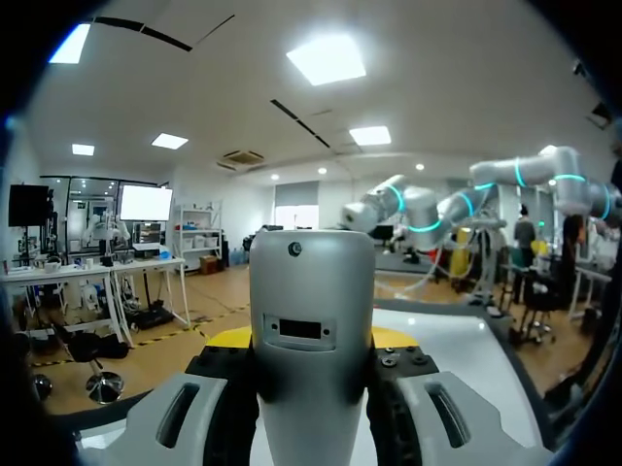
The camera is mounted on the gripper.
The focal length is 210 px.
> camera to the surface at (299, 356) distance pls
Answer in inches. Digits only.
2.7
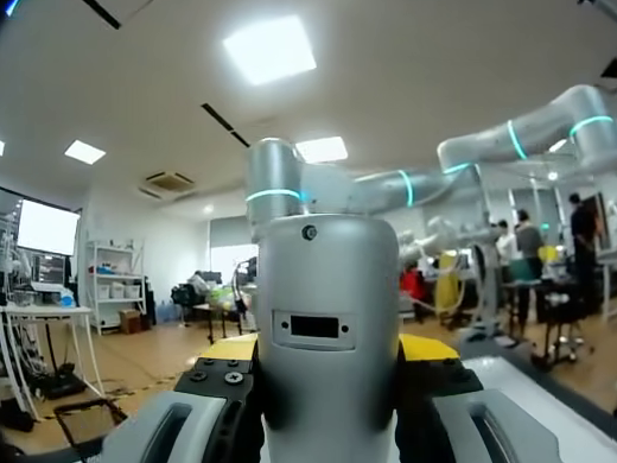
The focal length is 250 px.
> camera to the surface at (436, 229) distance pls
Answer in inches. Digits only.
52.2
